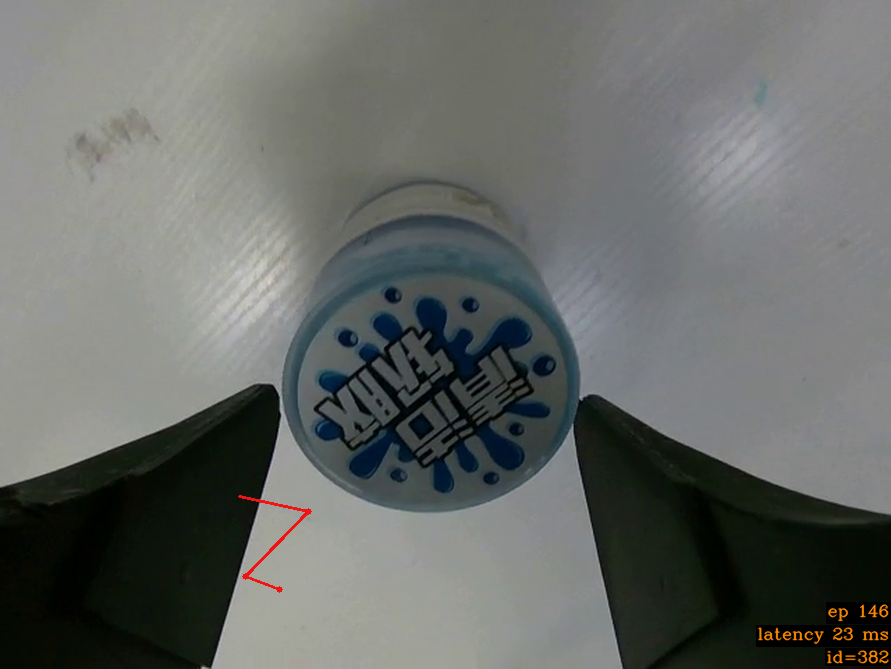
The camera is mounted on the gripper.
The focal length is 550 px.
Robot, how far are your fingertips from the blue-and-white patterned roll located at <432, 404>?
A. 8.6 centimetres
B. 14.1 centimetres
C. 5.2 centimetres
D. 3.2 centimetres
D.
